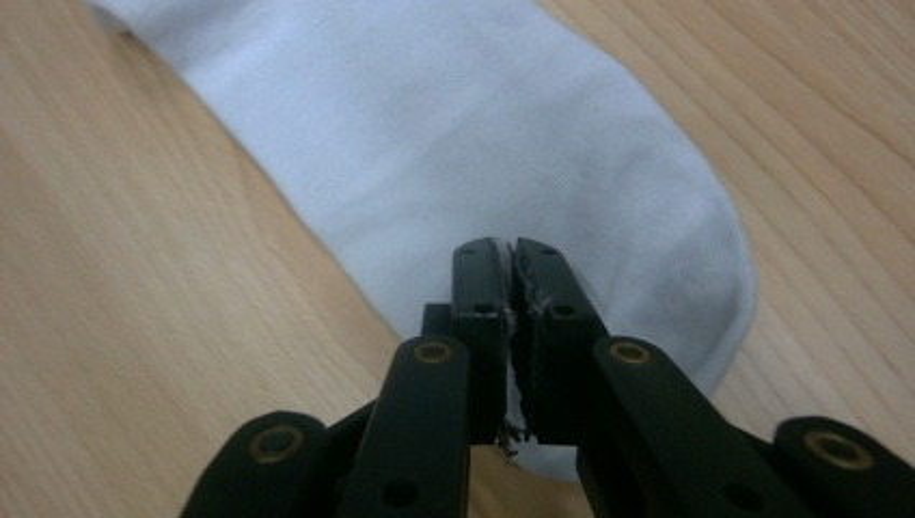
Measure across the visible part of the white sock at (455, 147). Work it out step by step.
Physical span ≈ 8.5 cm
Edges: (336, 257), (578, 35)
Span in pixels = √((578 - 336)² + (257 - 35)²) = 328 px
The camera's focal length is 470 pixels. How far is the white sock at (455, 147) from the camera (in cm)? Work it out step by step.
Depth = focal length · physical span / span in pixels = 470 · 8.5 / 328 = 12.2 cm
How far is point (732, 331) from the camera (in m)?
0.112
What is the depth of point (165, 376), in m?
0.110
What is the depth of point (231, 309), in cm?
11.3
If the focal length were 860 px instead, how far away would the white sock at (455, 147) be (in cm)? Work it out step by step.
Depth = focal length · physical span / span in pixels = 860 · 8.5 / 328 = 22.3 cm
